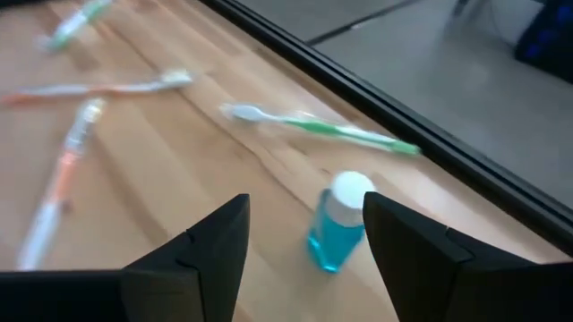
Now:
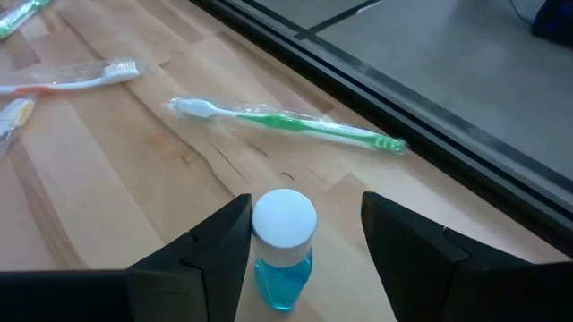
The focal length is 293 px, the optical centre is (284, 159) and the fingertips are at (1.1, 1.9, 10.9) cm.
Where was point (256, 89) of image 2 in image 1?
[293, 99]
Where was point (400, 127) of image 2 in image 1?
[414, 135]
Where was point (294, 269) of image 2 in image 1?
[352, 231]
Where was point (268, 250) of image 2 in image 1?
[339, 208]
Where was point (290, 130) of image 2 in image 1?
[327, 134]
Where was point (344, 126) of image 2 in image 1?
[369, 133]
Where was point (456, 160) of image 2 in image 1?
[459, 163]
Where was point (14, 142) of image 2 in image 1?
[93, 136]
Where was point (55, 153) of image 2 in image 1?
[129, 146]
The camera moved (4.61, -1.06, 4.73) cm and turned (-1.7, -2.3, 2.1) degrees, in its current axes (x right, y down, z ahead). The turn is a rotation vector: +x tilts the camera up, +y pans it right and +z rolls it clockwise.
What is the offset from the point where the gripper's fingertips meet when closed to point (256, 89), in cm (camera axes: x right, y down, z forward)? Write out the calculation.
Match in image 1: (293, 99)
Lens distortion: small
Without the rotation = (293, 99) rotated by (1.7, 2.3, -2.1) degrees = (303, 89)
Shift in x = 303 - 256 = 47 px
Pixels from centre = 303 - 284 = 19 px
Depth = (focal length * move right - pixels from centre * move ahead) / shift = (293 * 4.61 - 19 * 4.73) / 47 = (1350.73 - 89.87) / 47 = 1260.86 / 47 = 26.8 cm
Right of the camera = (x - centre x) * depth / focal length = (256 - 284) * 26.8 / 293 = -2.6 cm
Down from the camera = (y - centre y) * depth / focal length = (89 - 159) * 26.8 / 293 = -6.4 cm
From the fingertips = (right, down, depth) - fingertips = (-2.6, -6.4, 26.8) - (1.1, 1.9, 10.9) = (-3.7, -8.3, 15.9) cm
Would closing now pinch that exact spot? no
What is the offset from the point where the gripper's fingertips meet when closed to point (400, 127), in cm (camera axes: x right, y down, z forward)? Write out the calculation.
Match in image 1: (414, 135)
Lens distortion: small
Without the rotation = (414, 135) rotated by (1.7, 2.3, -2.1) degrees = (428, 121)
Shift in x = 428 - 400 = 28 px
Pixels from centre = 428 - 284 = 144 px
Depth = (focal length * move right - pixels from centre * move ahead) / shift = (293 * 4.61 - 144 * 4.73) / 28 = (1350.73 - 681.12) / 28 = 669.61 / 28 = 23.9 cm
Right of the camera = (x - centre x) * depth / focal length = (400 - 284) * 23.9 / 293 = 9.5 cm
Down from the camera = (y - centre y) * depth / focal length = (127 - 159) * 23.9 / 293 = -2.6 cm
From the fingertips = (right, down, depth) - fingertips = (9.5, -2.6, 23.9) - (1.1, 1.9, 10.9) = (8.4, -4.5, 13.0) cm
Would closing now pinch that exact spot? no
